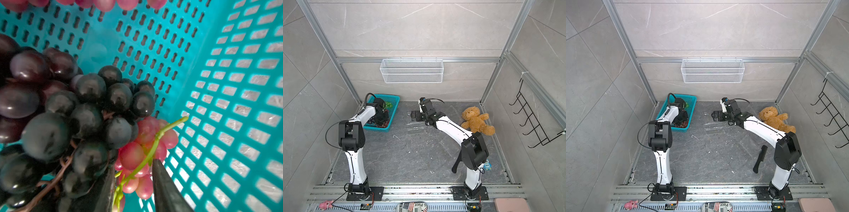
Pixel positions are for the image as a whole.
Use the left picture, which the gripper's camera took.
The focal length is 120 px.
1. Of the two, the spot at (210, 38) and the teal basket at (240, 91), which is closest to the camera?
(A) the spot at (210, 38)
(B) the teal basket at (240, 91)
B
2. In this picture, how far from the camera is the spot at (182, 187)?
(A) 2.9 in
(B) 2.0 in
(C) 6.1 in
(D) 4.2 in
D
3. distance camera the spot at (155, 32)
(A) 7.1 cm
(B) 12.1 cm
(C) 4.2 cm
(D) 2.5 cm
B
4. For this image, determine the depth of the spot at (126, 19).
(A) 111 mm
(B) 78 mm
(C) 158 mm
A
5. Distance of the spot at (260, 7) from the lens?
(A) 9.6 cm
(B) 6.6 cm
A
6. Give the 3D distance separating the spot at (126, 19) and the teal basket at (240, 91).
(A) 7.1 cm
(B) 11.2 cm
B
